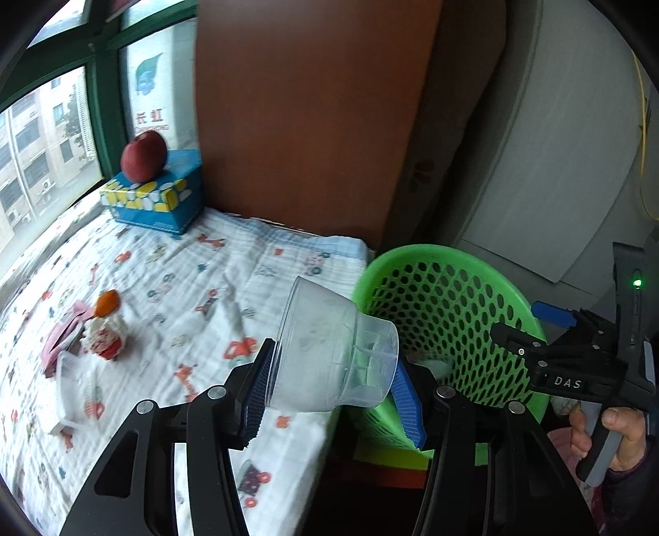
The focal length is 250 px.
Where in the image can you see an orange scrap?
(106,303)

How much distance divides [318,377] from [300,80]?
29.5cm

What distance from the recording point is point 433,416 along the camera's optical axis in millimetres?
69

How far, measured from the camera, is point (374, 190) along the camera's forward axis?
305mm

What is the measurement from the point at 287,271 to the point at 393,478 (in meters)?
0.440

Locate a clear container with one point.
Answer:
[70, 388]

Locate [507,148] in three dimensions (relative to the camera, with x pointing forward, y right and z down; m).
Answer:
(0.364, 0.358, -0.264)

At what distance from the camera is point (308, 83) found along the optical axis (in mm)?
222

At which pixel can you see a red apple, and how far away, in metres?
(144, 154), 0.281 metres

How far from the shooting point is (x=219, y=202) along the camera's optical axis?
383 mm

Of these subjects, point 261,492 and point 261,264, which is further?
point 261,264

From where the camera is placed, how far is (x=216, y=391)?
0.247 feet

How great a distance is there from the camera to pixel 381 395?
0.105 m

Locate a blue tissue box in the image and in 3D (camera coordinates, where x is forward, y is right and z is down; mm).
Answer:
[154, 197], at (298, -260, -123)

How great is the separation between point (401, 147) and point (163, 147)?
14.46 inches

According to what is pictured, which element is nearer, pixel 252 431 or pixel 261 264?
pixel 252 431

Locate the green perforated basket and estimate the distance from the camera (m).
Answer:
(432, 305), 0.376 m

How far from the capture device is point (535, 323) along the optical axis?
0.252 metres

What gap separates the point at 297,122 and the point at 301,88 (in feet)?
0.146

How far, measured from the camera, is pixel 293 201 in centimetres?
35.0

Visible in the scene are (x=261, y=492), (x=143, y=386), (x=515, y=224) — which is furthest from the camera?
(x=515, y=224)

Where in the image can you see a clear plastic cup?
(329, 350)

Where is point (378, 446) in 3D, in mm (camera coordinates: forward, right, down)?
(346, 81, 273)
